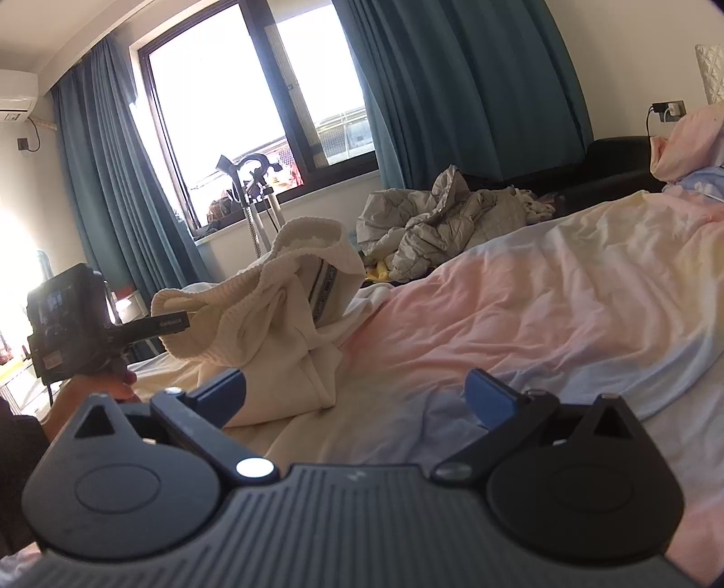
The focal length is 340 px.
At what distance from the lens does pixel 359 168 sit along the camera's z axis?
164.6 cm

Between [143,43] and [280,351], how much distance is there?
7.605 feet

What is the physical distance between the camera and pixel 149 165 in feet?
5.054

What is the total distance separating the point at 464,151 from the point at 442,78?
38.3 centimetres

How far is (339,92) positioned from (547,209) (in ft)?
3.944

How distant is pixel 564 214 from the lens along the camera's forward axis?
91.0 centimetres

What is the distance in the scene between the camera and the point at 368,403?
36.2 cm

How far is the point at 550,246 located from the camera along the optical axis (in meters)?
0.517

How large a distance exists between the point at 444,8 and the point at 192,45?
4.908ft

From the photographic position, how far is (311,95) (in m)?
1.596

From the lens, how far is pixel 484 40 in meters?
1.260

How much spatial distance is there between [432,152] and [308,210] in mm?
683

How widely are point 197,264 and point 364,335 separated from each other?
1.535 m

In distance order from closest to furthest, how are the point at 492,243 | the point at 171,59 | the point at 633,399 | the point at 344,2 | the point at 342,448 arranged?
1. the point at 633,399
2. the point at 342,448
3. the point at 492,243
4. the point at 344,2
5. the point at 171,59

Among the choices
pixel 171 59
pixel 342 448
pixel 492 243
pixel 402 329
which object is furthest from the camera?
pixel 171 59

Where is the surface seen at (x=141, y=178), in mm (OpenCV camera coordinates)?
(-1187, -629, 1530)

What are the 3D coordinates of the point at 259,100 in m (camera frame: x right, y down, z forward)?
(-0.540, -1.075, 1.632)

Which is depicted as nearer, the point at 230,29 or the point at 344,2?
the point at 344,2

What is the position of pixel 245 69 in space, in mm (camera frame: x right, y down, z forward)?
(-626, -1276, 1562)

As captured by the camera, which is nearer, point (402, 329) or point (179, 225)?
point (402, 329)

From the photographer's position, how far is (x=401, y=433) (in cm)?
29.7

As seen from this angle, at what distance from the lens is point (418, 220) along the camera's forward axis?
1.171 m

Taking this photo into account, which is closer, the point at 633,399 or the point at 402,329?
the point at 633,399
